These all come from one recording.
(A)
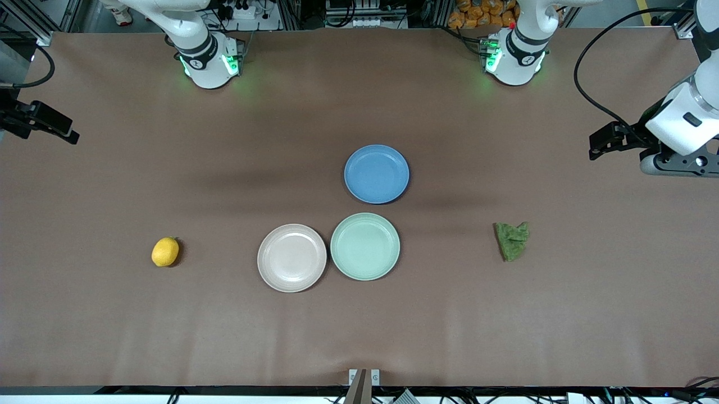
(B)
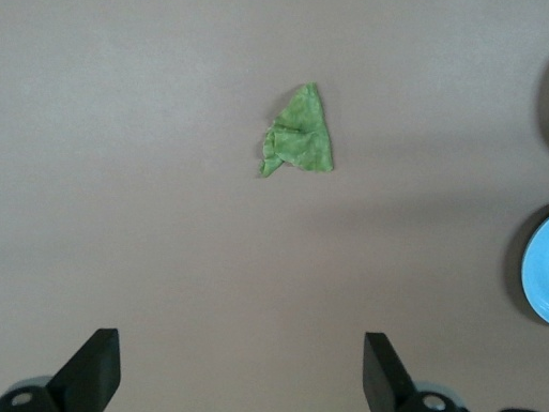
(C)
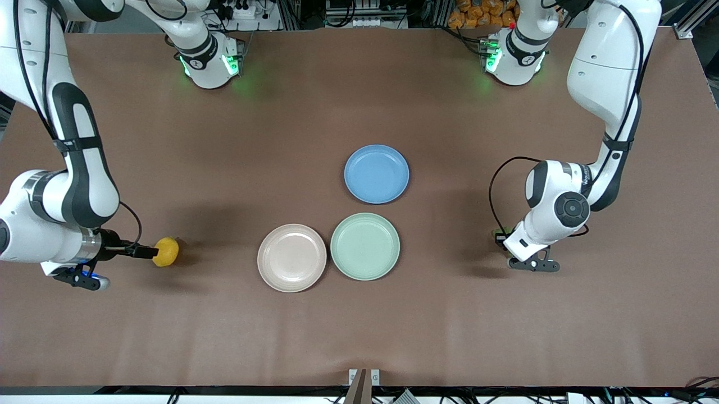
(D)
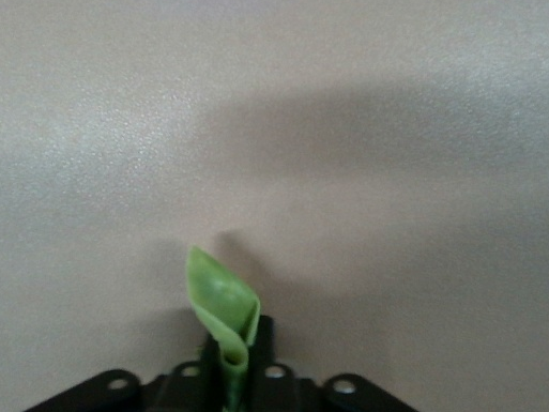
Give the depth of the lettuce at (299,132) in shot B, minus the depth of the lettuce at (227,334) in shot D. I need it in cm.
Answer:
40.8 cm
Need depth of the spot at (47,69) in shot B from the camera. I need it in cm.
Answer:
About 53.3 cm
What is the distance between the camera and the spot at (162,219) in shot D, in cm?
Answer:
About 14.8 cm
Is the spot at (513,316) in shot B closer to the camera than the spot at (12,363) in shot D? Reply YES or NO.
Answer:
NO
